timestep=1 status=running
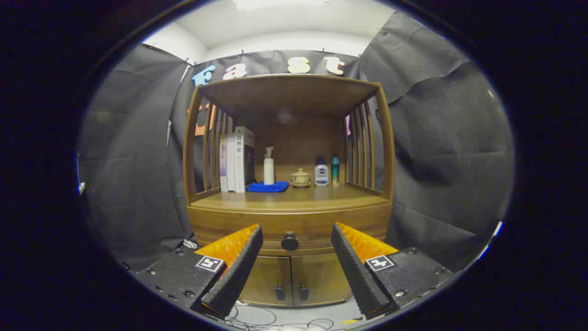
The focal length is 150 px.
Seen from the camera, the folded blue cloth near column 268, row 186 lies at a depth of 52.3 cm.
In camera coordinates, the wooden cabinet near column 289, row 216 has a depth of 31.1 cm.
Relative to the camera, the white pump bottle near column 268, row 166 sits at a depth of 61.9 cm.
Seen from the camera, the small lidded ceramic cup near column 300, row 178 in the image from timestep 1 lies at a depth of 60.1 cm.
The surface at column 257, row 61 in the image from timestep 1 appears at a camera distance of 93.4 cm.
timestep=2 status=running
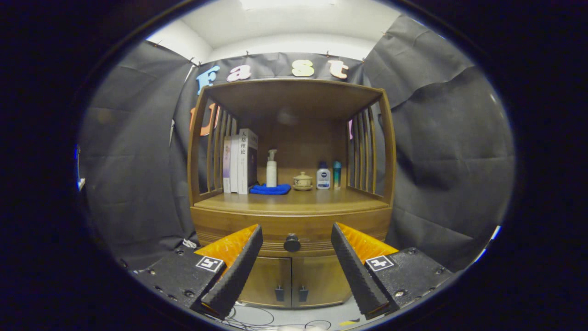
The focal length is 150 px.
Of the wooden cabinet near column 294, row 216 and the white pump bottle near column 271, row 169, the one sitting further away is the white pump bottle.
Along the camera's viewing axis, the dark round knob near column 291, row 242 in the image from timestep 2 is 28.7 cm out.
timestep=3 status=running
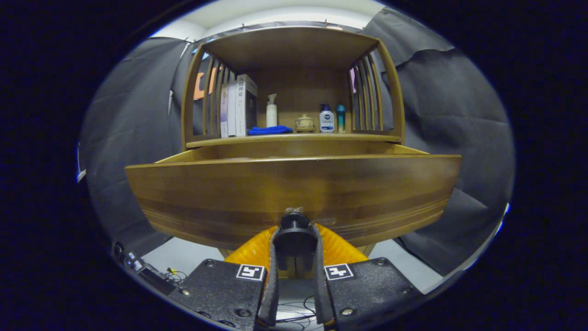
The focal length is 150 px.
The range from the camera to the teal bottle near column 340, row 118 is 59.4 cm.
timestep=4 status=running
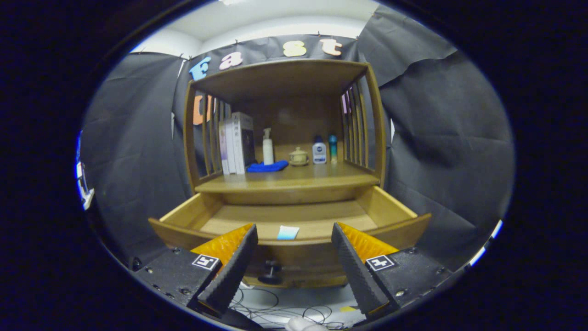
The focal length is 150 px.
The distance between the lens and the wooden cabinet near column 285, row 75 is 38.6 cm.
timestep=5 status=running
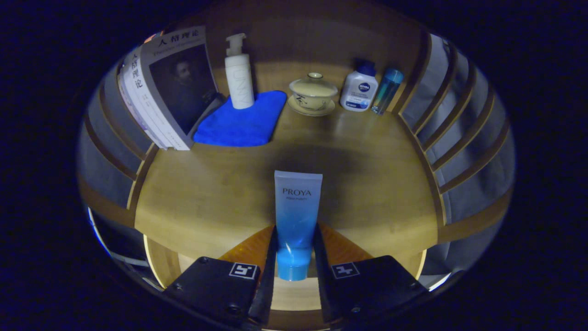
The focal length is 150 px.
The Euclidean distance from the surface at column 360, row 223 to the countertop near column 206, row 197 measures 20.7 cm.
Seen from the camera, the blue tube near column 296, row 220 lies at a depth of 11.3 cm.
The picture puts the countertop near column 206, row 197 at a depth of 17.0 cm.
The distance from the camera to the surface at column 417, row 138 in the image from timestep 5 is 23.1 cm.
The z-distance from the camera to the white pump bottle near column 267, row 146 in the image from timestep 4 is 63.8 cm.
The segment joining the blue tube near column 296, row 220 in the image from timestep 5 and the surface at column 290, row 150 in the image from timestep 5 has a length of 13.2 cm.
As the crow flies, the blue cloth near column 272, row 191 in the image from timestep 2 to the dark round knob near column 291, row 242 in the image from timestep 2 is 27.0 cm.
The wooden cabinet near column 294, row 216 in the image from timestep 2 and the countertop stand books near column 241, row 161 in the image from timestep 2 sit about 31.3 cm from each other.
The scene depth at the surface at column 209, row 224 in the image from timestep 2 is 30.2 cm.
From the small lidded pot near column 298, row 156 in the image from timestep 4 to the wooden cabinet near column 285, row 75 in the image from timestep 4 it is 37.2 cm.
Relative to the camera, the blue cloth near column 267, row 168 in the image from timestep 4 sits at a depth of 56.0 cm.
